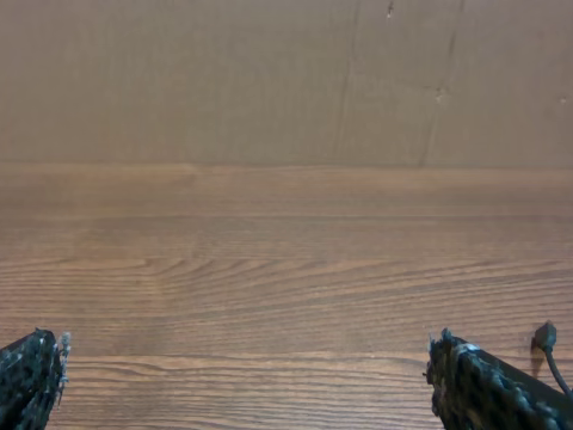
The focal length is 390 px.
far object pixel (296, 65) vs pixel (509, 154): pixel (509, 154)
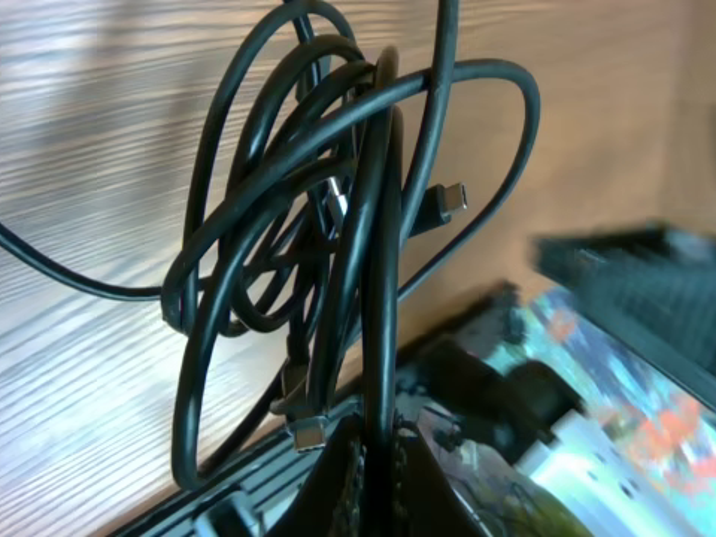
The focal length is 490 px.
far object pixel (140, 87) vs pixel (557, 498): pixel (557, 498)
